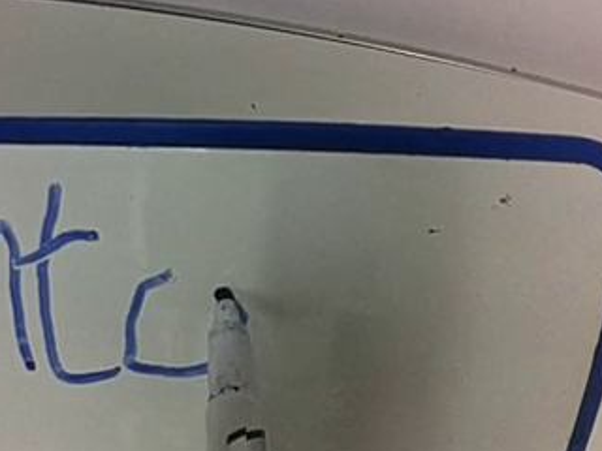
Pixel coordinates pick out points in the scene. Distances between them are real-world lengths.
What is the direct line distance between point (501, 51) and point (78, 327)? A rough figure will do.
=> 48cm.
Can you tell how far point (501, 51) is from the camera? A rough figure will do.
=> 53cm.
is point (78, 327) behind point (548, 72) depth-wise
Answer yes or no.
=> No.
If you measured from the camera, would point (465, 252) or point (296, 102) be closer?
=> Point (465, 252).
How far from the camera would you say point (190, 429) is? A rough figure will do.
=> 15cm.
